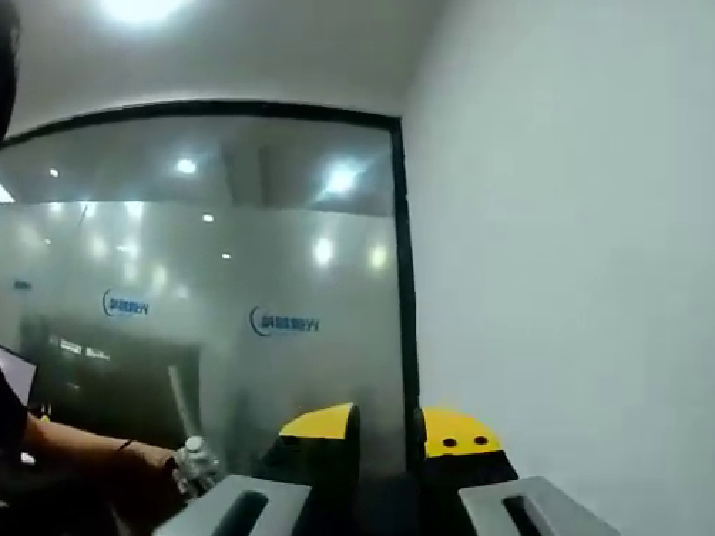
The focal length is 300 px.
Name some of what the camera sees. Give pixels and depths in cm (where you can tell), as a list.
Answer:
- glass partition (208, 284)
- white wall (621, 213): 30.1 cm

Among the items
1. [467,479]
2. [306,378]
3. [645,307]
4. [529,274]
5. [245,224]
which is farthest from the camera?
[245,224]

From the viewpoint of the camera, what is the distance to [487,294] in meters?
0.65

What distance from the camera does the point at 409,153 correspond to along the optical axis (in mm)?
1260

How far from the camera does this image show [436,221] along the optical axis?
95.6 centimetres

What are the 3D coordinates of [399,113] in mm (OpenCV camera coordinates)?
(202, -806, 1416)

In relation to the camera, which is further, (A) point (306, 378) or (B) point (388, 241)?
(B) point (388, 241)

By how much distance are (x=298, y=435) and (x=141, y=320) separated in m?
1.13

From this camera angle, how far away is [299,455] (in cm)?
7.4

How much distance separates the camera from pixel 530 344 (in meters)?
0.49

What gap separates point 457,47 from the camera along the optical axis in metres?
0.79

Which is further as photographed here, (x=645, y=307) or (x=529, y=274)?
(x=529, y=274)

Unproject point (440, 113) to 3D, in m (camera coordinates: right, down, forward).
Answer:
(0.284, -0.552, 0.943)

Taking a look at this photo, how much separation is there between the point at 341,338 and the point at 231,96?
1275mm

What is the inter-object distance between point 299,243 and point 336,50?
2.873 ft

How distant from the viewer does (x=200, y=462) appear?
15.32 inches

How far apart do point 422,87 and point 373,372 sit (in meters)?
1.18

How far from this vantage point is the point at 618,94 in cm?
26.9
